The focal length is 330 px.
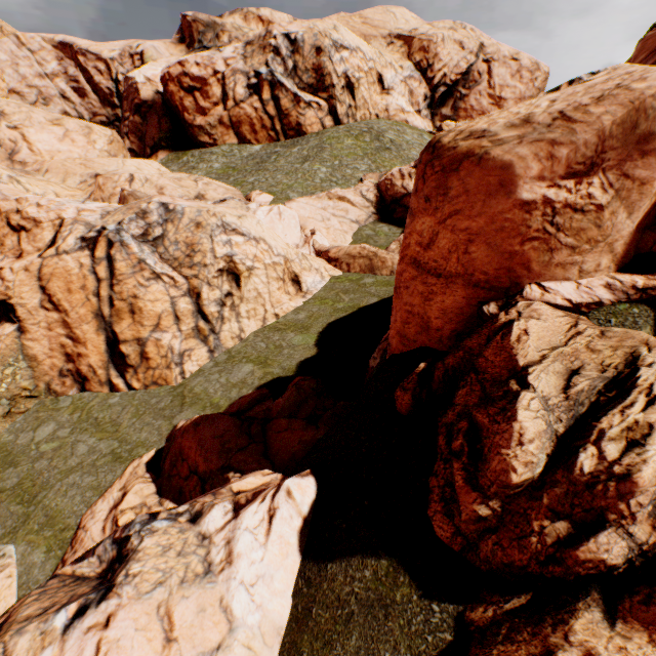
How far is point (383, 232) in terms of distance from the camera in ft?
95.5

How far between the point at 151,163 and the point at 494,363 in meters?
44.5

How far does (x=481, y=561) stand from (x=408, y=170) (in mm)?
31839

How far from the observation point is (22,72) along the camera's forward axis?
5947 cm

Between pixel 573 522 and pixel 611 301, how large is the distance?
3096 mm

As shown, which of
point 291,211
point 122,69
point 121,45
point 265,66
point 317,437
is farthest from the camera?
point 121,45

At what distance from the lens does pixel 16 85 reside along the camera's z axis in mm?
59812

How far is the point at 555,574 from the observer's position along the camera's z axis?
3.37 m

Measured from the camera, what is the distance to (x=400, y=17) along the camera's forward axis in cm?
6353

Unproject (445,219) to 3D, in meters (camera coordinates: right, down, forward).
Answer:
(1.96, -1.80, 5.47)

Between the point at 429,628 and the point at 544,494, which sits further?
the point at 429,628

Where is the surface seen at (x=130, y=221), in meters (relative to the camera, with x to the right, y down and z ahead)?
(-10.04, -5.40, 16.69)

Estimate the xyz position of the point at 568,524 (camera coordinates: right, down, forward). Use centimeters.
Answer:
(251, 205, 342)

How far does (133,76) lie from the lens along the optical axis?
52938 mm

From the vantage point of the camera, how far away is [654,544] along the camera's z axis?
10.3 feet

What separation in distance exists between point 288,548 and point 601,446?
4617 mm

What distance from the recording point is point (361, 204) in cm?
3152

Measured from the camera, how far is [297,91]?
158 feet

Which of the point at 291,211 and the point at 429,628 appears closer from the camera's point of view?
the point at 429,628

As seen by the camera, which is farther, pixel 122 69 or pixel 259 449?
pixel 122 69

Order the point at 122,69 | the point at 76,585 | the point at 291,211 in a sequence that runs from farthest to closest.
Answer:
the point at 122,69
the point at 291,211
the point at 76,585

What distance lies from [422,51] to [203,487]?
247ft

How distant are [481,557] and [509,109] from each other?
663 cm
